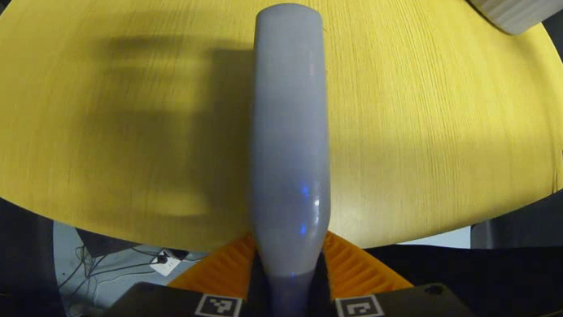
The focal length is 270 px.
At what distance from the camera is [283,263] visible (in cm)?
9.8

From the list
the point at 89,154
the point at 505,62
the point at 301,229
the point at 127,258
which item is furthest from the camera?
the point at 127,258

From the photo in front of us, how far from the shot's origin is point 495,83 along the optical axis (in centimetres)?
22.4

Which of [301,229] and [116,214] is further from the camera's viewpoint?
[116,214]

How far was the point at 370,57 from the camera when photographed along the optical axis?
202mm

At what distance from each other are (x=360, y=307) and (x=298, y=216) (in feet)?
0.150

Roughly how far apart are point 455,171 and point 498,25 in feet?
0.907

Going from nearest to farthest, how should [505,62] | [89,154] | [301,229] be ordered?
[301,229]
[89,154]
[505,62]

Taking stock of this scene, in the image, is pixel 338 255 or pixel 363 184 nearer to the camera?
pixel 338 255

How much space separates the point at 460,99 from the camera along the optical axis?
0.212 m

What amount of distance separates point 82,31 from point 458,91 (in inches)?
15.16

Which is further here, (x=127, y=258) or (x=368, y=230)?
(x=127, y=258)

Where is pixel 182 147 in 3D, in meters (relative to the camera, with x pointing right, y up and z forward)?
(-0.069, 0.007, 0.174)

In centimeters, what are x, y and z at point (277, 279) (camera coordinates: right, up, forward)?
(-0.2, -5.8, 9.9)

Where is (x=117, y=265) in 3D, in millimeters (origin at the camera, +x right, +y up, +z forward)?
(-639, -517, 804)

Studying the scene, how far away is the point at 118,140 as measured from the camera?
16.7 centimetres

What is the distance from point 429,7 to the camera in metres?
0.222

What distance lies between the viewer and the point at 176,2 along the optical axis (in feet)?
0.598

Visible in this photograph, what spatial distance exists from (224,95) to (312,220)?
0.413 feet

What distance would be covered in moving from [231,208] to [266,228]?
82 millimetres

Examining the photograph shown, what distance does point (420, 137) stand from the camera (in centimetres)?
20.1

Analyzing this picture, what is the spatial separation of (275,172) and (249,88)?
110mm

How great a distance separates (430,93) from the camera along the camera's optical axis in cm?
20.7
